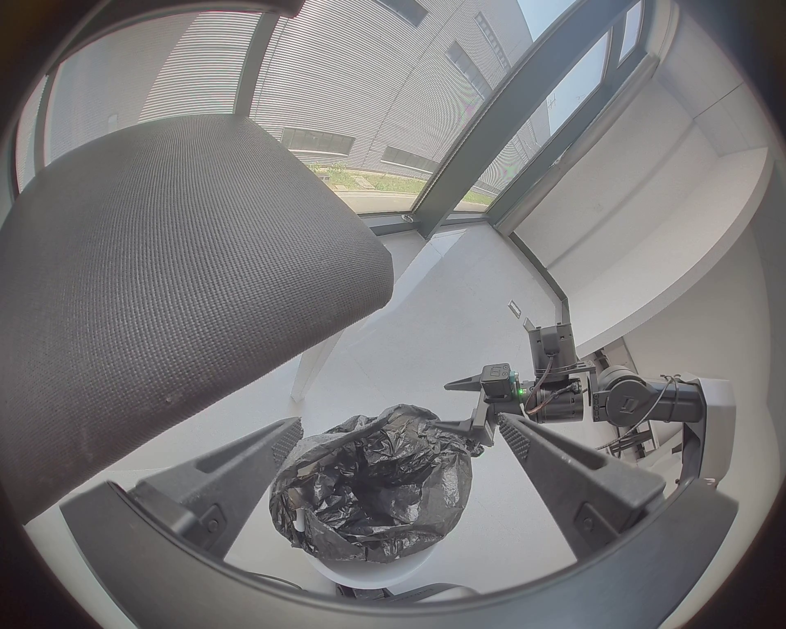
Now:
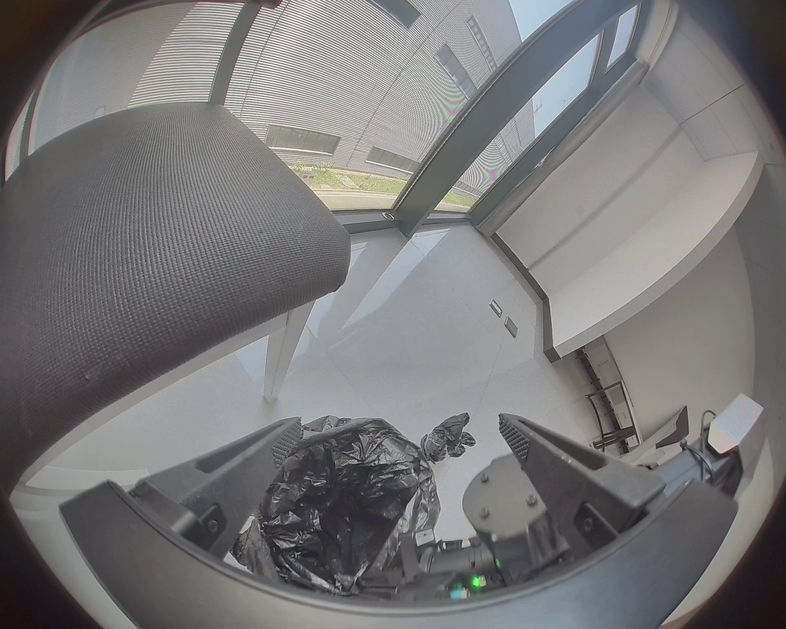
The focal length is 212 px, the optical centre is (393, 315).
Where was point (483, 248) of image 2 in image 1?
[501, 248]
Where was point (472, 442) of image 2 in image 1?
[490, 443]
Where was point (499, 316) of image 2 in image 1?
[517, 317]
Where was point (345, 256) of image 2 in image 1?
[390, 277]
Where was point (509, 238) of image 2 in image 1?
[527, 237]
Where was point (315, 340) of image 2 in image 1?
[340, 342]
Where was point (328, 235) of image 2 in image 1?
[376, 258]
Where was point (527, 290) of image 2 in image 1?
[546, 289]
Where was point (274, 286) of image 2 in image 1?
[337, 309]
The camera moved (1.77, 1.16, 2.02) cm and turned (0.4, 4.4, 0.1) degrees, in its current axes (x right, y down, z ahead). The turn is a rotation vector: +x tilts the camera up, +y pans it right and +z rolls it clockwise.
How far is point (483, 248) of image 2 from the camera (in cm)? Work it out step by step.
Same point in image 1: (501, 248)
Lens distortion: too large to triangulate
Depth by eye ~ 196.5 cm
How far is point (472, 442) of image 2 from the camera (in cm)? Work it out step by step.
Same point in image 1: (490, 443)
Lens distortion: too large to triangulate
Depth by eye ~ 47.1 cm
